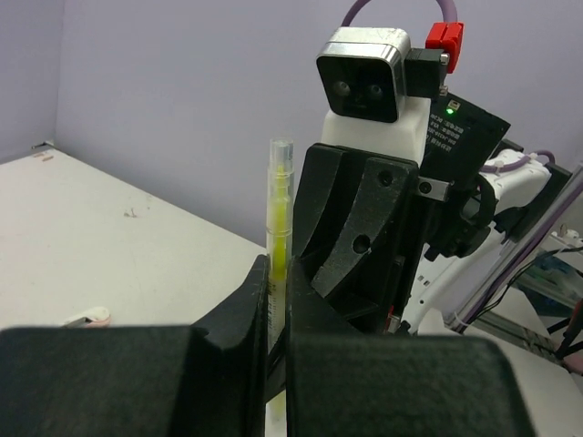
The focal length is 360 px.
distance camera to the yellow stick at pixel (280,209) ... 13.3 centimeters
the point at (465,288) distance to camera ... 80.2 centimeters
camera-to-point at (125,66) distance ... 72.8 centimeters
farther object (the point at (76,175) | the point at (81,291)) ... The point at (76,175)
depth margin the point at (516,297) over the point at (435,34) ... 94.3 centimeters
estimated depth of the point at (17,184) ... 64.6 centimeters
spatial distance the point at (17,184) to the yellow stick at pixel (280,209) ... 72.6 centimeters
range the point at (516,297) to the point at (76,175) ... 126.4 centimeters
